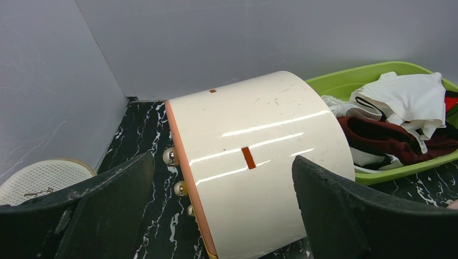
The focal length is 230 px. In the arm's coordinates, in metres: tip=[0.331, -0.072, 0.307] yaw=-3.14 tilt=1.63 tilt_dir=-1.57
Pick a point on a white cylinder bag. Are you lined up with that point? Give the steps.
White cylinder bag: at (260, 121)
Where the gripper would land if it went straight down: (231, 218)
Gap right in the picture ≈ 0.034 m
Gap up in the picture ≈ 0.087 m
Picture right, in the arm's axes = (cos(yaw), sin(yaw)) = (cos(-3.14), sin(-3.14)) = (-1.000, -0.002)
Picture up, in the arm's axes = (-sin(yaw), cos(yaw)) = (0.002, -1.000)
Move = gap right · picture right + gap up · picture up = 0.034 · (-1.000, -0.002) + 0.087 · (0.002, -1.000) = (-0.034, -0.087) m
Goal = tip + move = (0.331, -0.072) + (-0.034, -0.087) = (0.297, -0.159) m
Length of the move = √((-0.034)² + (-0.087)²) = 0.093 m
Lined up (within 0.02 m)? 0.093 ≥ 0.02, so no
